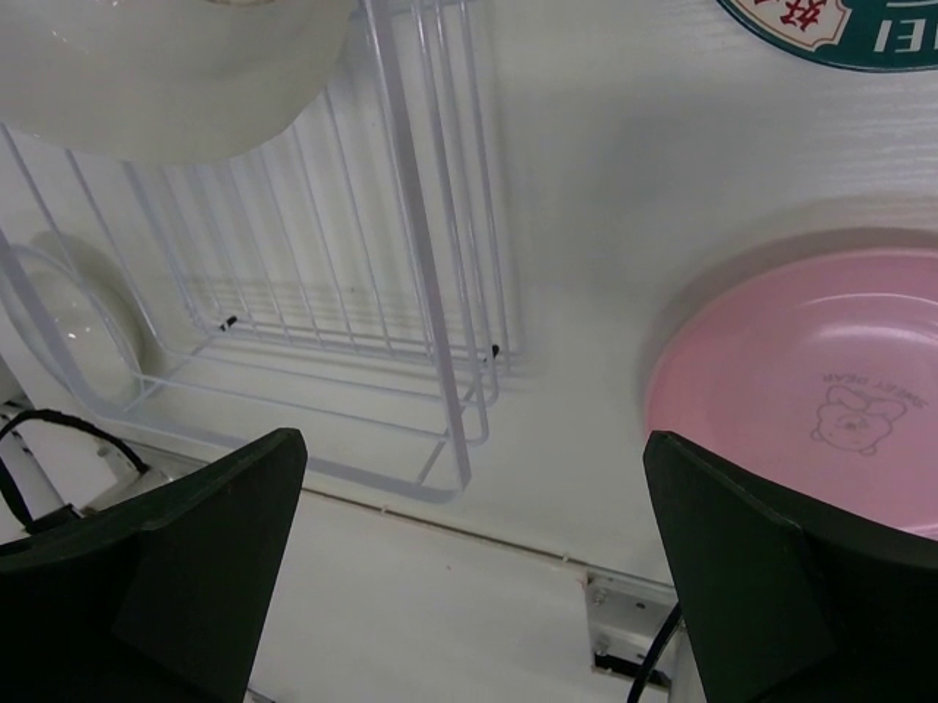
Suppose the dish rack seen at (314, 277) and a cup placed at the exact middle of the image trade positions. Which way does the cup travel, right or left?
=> left
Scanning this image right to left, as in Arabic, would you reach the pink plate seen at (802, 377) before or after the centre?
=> before
